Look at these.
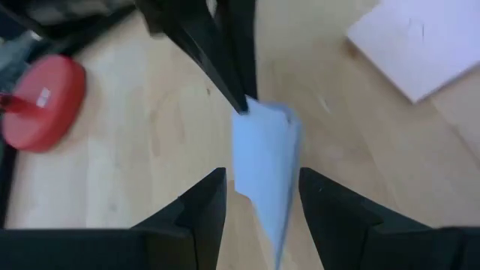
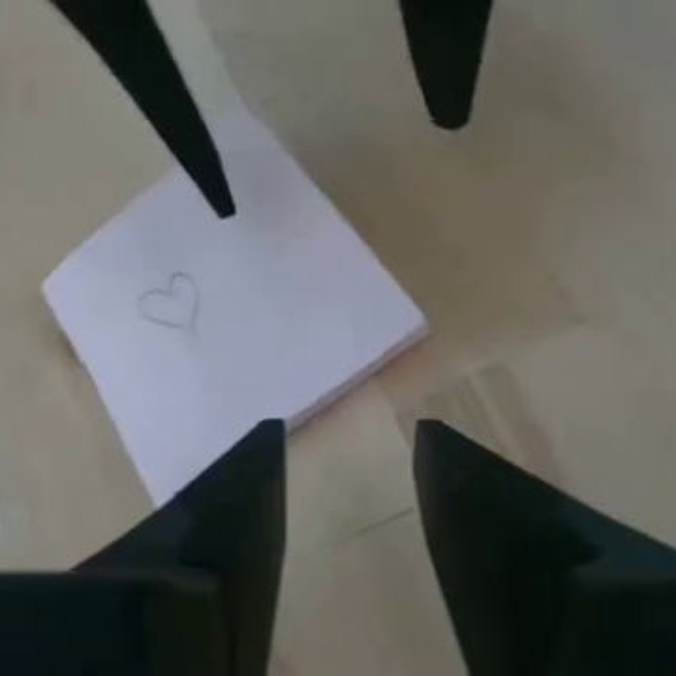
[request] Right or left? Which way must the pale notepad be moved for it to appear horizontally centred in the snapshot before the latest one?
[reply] left
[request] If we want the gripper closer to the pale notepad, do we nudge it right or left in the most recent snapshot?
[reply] left
